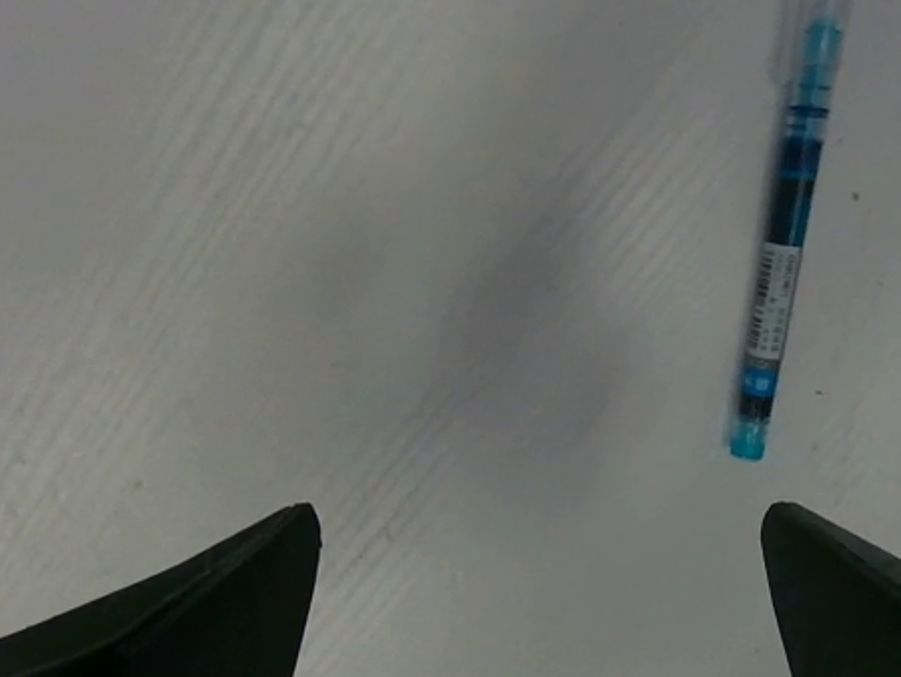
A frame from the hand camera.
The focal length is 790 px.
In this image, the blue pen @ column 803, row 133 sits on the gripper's right.
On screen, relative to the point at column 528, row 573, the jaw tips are higher.
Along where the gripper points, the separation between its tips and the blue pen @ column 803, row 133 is 8.9 centimetres.
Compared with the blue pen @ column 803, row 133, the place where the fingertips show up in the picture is lower.
